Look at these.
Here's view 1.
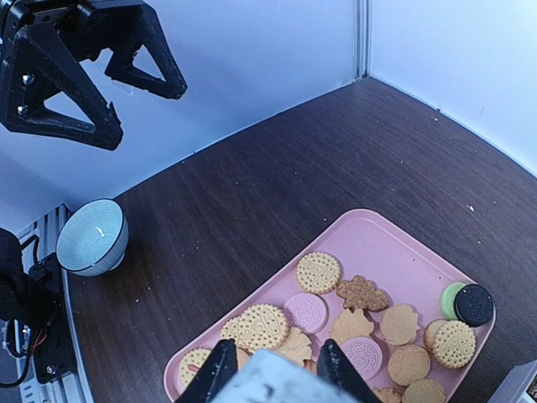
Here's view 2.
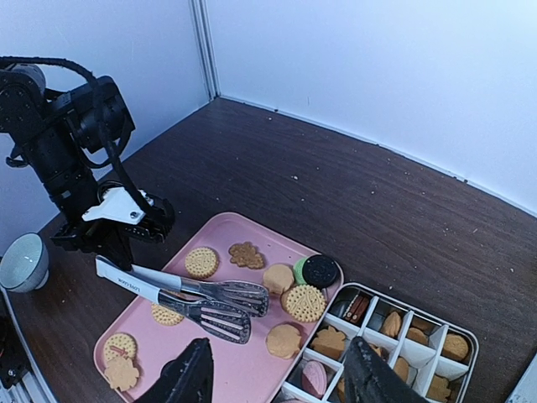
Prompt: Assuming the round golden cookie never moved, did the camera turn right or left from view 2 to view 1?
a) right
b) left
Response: b

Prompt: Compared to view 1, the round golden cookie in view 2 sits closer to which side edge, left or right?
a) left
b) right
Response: a

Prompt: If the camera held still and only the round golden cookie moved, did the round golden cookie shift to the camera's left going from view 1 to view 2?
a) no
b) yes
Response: b

